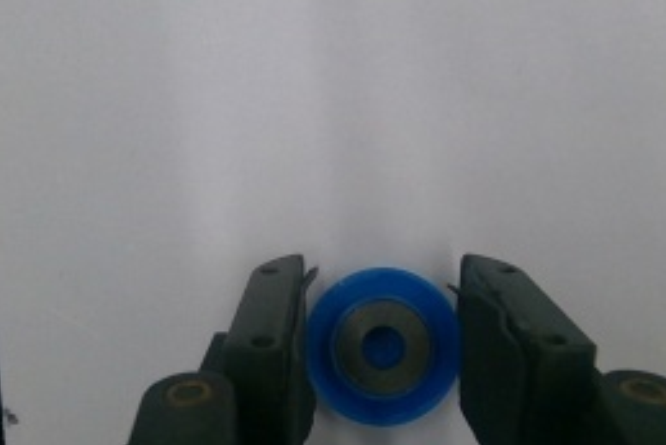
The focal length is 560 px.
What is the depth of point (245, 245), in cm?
11.2
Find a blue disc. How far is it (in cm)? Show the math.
Pixel: (381, 320)
Opposite edges: (384, 268), (384, 425)
Size in the image = 425 - 268 = 157 px
Physical size ≈ 2.9 cm
Depth = focal length · physical size / size in the image = 560 · 2.9 / 157 = 10.3 cm
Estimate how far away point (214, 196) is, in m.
0.112
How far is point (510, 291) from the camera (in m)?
0.079
